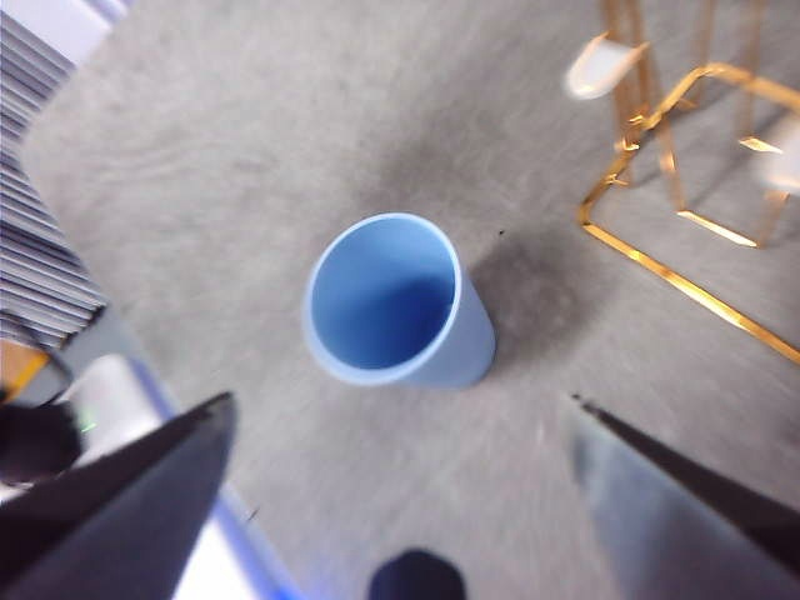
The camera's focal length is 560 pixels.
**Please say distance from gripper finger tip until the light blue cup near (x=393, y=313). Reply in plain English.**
Roughly 0.223 metres.

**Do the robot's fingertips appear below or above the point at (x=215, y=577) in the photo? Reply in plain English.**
In the photo, the robot's fingertips are above the point at (x=215, y=577).

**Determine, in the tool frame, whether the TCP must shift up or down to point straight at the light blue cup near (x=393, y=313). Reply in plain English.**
The gripper should go down.

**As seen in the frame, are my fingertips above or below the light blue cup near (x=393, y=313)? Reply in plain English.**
The fingertips appear below the light blue cup near (x=393, y=313) in the frame.

